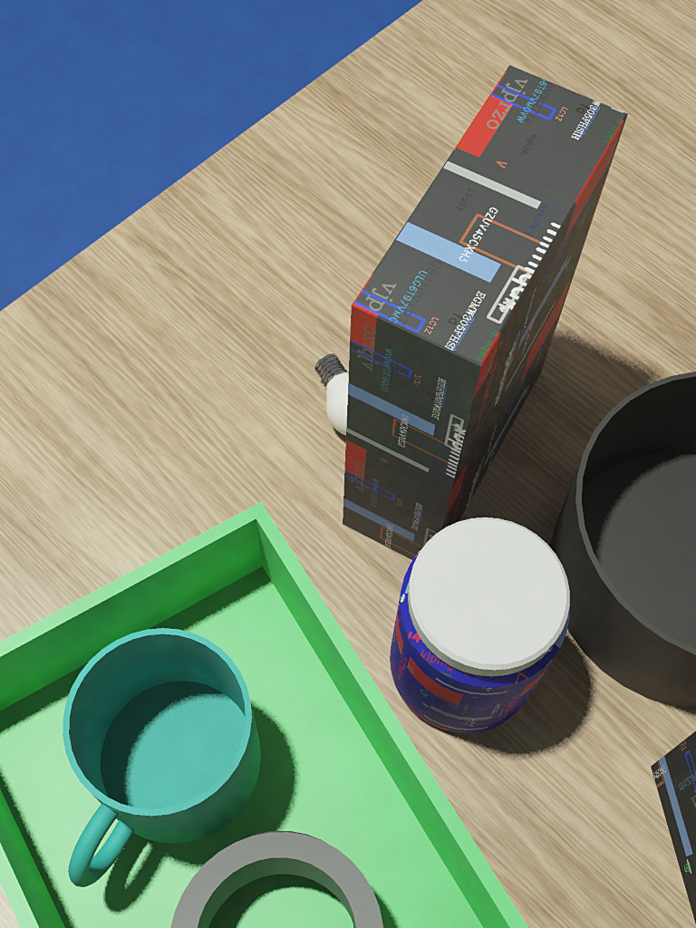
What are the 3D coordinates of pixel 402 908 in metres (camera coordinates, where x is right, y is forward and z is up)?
(0.029, 0.604, -0.233)

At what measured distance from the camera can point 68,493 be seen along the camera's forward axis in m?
0.707

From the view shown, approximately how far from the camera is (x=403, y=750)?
56.8 cm

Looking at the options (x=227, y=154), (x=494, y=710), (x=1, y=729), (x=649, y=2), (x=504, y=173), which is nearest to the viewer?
(x=504, y=173)

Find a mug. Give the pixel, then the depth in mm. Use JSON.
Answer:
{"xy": [159, 743], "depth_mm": 635}

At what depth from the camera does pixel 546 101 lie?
1.765ft

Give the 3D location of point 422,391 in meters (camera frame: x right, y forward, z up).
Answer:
(0.034, 0.517, 0.032)

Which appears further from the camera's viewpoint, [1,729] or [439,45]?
[439,45]

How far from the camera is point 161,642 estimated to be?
583 millimetres

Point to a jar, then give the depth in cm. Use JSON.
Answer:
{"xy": [478, 623], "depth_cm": 54.6}

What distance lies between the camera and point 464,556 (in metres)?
0.561

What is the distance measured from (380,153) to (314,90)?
0.076 metres

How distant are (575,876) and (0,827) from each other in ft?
0.981

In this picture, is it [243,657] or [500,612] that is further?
[243,657]

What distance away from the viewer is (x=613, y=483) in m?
0.713

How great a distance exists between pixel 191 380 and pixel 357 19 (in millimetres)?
1178

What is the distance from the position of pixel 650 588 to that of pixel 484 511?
10.8 centimetres

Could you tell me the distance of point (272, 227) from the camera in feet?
2.617

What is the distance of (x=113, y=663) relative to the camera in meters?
0.584
